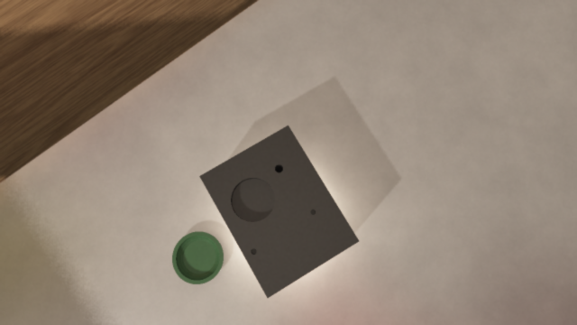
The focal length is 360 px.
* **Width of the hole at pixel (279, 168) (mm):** 10 millimeters
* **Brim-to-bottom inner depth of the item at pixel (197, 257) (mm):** 9 millimeters
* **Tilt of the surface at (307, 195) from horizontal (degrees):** 0 degrees
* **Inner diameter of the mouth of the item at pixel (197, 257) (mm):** 55 millimeters
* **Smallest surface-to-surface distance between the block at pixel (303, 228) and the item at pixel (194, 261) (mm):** 25 millimeters
